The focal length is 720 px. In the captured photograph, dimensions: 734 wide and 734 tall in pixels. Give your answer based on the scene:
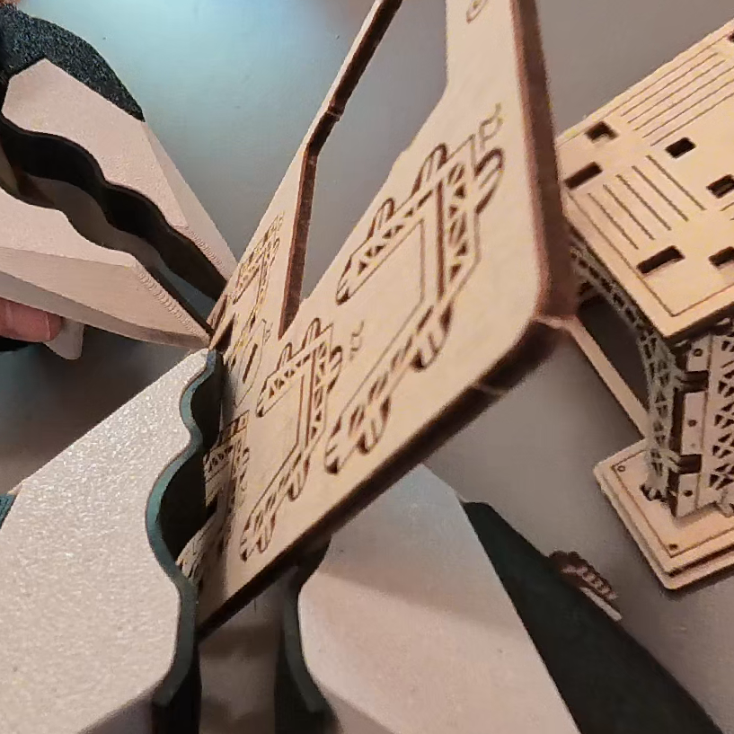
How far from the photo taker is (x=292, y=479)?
8.7 cm

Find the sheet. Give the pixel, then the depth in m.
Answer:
(402,309), 0.074 m

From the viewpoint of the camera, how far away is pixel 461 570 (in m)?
0.09

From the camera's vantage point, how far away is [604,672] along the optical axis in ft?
0.25

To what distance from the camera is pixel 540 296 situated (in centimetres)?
5.2

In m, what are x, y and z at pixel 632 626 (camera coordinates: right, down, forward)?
(0.043, 0.044, 0.127)

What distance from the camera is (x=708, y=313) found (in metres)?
0.11

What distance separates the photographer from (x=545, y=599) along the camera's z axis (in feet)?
0.27

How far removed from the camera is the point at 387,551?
0.09 m

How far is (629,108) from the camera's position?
5.25 inches

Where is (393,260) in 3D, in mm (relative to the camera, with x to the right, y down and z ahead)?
(2, -11, 80)
